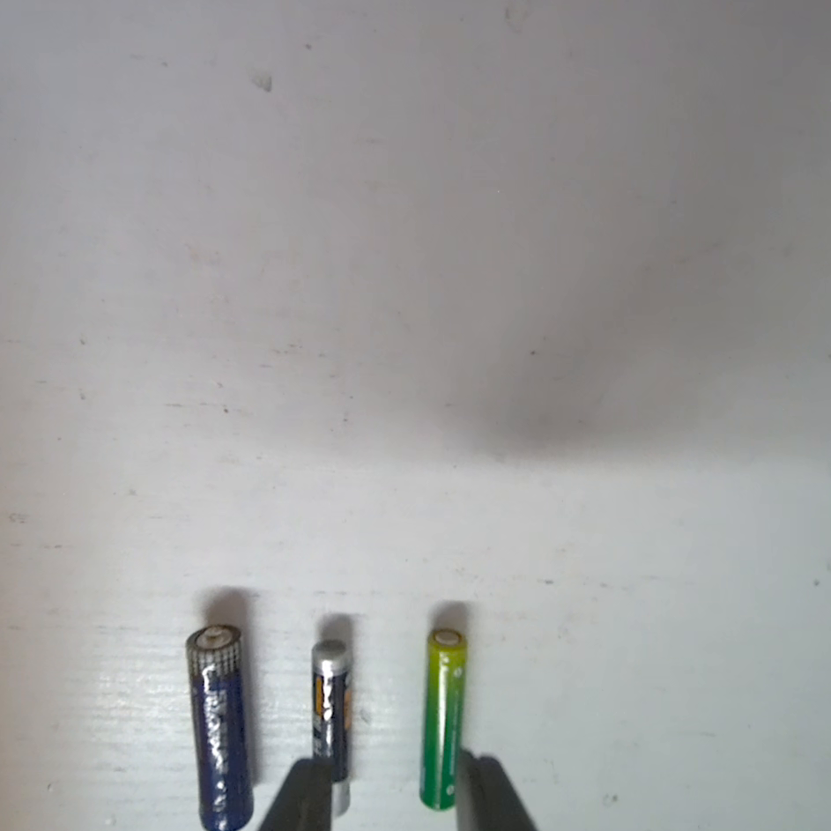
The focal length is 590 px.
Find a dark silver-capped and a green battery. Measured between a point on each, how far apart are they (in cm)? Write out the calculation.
Dark silver-capped: at (333, 704), depth ≈ 14.4 cm
Green battery: at (444, 713), depth ≈ 14.5 cm
Gap in the image plane ≈ 2.7 cm
Depth gap = 14.5 − 14.4 = 0.1 cm
Straight-line distance = √(gap in the image plane² + depth gap²) = √(2.7² + 0.1²) = 2.7 cm
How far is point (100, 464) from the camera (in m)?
0.14
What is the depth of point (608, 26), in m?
0.12
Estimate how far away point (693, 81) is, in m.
0.13
